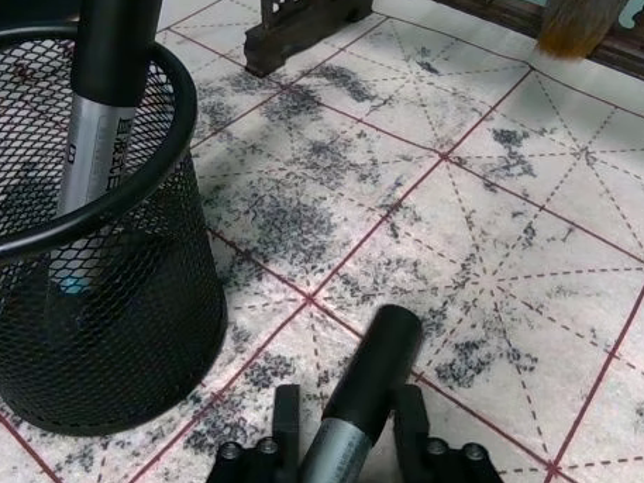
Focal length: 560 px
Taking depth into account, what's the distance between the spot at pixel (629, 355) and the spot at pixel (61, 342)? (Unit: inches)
Best guess: 7.3 inches.

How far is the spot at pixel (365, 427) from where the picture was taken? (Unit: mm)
Looks like 168 millimeters.

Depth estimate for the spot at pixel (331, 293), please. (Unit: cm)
Roughly 21.5 centimeters.

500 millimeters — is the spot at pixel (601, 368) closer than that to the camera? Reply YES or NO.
YES

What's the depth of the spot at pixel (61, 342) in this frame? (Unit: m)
About 0.140 meters from the camera.

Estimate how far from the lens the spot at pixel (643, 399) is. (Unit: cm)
The spot at pixel (643, 399) sits about 18.9 centimeters away.

